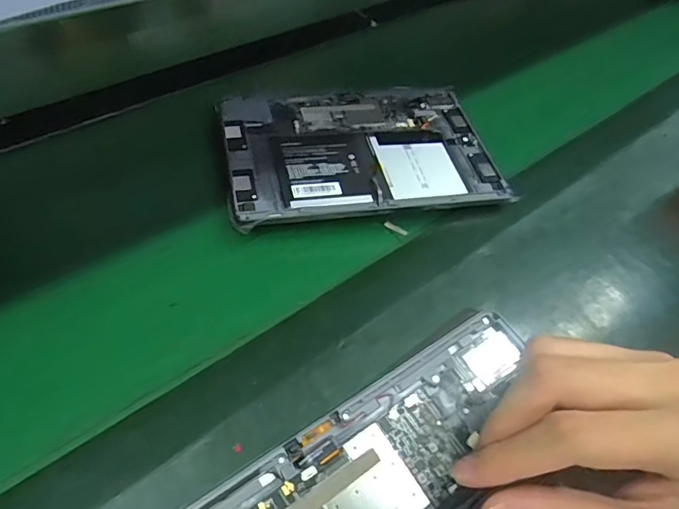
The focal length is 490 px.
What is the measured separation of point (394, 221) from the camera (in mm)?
455

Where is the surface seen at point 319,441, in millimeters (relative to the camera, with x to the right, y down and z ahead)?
(-9, 80, 210)

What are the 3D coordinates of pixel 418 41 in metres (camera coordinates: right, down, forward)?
(0.174, -0.472, 1.101)

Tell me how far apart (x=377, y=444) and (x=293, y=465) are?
0.124ft

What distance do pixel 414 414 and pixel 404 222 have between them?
24.8 cm

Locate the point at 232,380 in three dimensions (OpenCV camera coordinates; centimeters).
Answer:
(-7.4, 8.7, 33.7)

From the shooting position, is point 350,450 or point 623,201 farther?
point 623,201

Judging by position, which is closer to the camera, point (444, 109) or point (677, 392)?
point (677, 392)

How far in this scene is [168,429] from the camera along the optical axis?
309mm

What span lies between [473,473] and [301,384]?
0.544ft

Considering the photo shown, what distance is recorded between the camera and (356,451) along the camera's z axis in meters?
0.211

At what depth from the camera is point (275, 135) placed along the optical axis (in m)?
0.476

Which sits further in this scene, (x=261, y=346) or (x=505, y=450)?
(x=261, y=346)

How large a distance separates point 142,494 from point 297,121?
13.87 inches

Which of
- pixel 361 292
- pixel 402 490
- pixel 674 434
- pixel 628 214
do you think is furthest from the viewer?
pixel 628 214

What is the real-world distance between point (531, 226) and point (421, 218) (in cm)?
11.1

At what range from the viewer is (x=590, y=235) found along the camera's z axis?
48.1 centimetres

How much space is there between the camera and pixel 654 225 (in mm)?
499

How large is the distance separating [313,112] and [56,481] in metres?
0.384

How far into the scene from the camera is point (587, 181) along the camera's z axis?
1.709 feet

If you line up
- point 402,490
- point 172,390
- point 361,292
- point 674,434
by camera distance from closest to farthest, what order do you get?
point 674,434
point 402,490
point 172,390
point 361,292

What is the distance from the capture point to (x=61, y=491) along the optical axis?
27.7 cm

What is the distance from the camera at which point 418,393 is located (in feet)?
0.763
